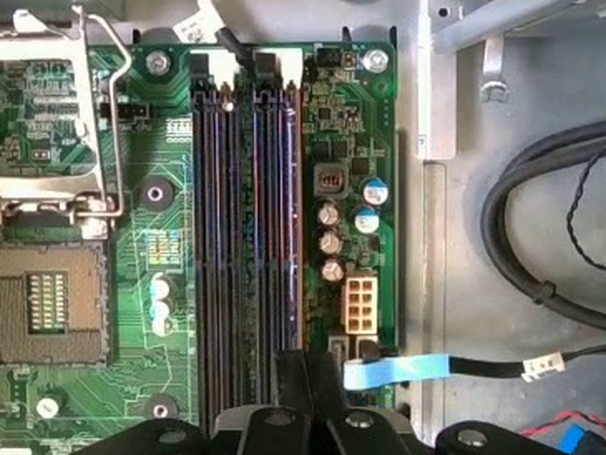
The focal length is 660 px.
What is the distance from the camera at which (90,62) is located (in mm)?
188

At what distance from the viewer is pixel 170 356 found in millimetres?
227

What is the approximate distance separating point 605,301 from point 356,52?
12.8 centimetres

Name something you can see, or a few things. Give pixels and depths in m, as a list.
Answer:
- motherboard (62, 244): 0.216 m

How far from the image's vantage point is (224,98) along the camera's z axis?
0.204 meters

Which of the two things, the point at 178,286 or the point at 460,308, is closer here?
the point at 178,286

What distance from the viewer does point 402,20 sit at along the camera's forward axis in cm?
22.4

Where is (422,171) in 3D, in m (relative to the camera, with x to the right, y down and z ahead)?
(0.042, -0.020, 0.233)

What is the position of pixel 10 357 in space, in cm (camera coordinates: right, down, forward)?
(-10.0, 4.4, 22.1)

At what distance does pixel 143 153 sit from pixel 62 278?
51 mm

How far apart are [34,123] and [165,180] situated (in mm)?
48

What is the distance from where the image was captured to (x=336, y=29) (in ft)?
0.734

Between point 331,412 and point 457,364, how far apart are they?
0.345 feet

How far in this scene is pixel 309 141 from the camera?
21.8 cm

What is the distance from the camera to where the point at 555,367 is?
22.9 cm

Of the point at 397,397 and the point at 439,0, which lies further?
the point at 397,397

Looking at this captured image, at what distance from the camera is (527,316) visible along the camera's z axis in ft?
0.813
